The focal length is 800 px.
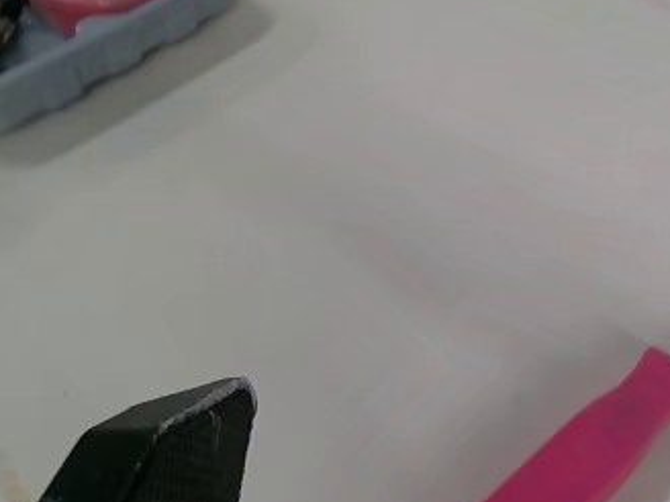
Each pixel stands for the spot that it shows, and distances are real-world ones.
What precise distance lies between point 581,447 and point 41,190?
185 millimetres

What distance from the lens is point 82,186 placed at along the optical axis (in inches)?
10.62

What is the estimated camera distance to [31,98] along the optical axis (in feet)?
0.940

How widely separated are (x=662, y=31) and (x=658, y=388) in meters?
0.177

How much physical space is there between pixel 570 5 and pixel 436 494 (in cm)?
21.8

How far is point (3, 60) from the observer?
311 millimetres

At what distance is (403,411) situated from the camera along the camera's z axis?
0.207 m

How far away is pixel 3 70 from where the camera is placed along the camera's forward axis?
1.012 ft

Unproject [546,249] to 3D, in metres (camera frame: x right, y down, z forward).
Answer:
(0.064, -0.001, 0.238)

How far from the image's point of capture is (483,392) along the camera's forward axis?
0.684 ft

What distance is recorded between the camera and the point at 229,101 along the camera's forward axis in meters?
0.293

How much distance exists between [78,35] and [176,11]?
36 millimetres

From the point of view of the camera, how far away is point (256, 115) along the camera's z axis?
28.8cm

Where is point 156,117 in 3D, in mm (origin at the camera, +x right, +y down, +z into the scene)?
(-59, -44, 290)

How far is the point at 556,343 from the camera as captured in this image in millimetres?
216

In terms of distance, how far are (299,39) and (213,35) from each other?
0.105 feet

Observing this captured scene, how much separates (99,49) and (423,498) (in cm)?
19.5

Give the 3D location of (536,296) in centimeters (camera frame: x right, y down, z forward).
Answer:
(5.8, 1.3, 22.7)
